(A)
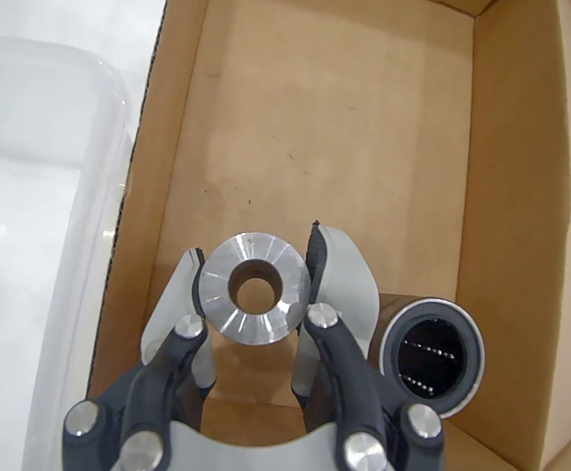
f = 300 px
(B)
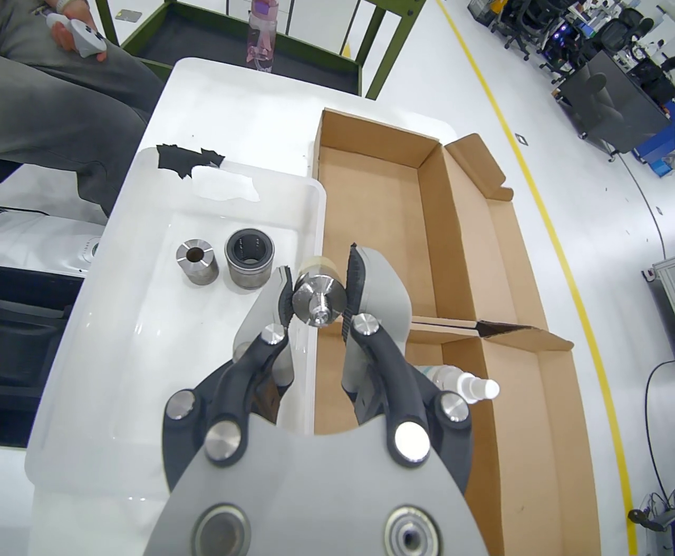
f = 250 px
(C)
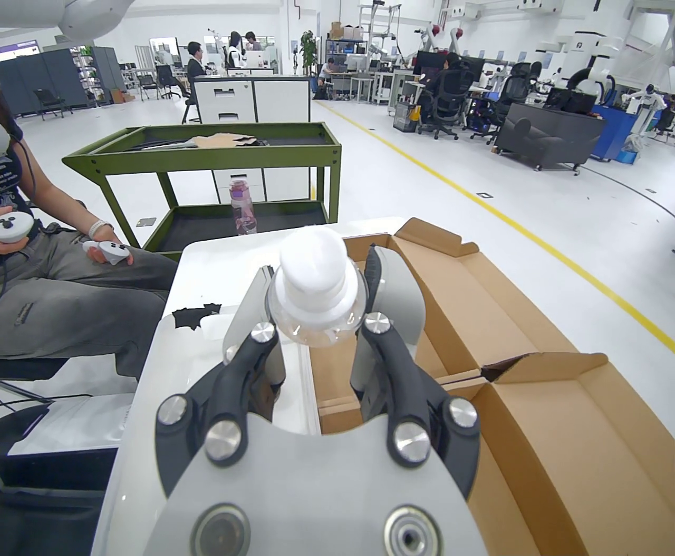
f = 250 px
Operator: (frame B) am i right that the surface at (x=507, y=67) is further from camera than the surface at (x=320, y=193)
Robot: yes
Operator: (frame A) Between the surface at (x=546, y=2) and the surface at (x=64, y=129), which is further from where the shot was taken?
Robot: surface at (x=546, y=2)
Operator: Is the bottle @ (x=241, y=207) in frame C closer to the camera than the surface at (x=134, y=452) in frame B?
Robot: no
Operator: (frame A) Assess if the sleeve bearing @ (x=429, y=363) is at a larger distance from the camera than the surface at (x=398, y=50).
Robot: no
